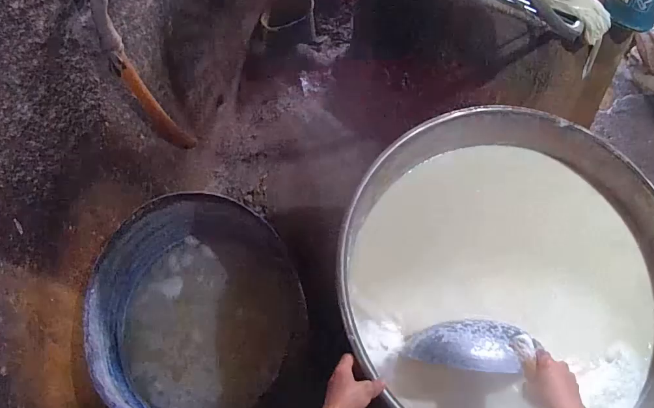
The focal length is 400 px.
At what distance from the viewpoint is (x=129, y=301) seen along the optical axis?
1.046 m

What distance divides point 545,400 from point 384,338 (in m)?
0.339

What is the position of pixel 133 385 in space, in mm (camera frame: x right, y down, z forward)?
(-543, 461, 908)

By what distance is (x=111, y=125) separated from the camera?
1.045m

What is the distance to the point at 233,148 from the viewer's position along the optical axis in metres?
1.765

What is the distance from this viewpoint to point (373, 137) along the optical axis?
67.43 inches

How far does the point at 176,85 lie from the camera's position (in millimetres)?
1402

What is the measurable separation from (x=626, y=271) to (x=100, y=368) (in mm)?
1280

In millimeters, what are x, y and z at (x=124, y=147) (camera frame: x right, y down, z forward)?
(-642, -177, 1135)

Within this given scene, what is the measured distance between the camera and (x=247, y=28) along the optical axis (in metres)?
1.844

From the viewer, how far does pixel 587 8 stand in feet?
2.895

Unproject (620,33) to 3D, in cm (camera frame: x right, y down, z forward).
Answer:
(93.4, -60.1, 98.3)

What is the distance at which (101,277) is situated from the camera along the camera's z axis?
0.935 m

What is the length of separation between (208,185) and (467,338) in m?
1.348

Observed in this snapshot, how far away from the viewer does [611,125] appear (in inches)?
71.54
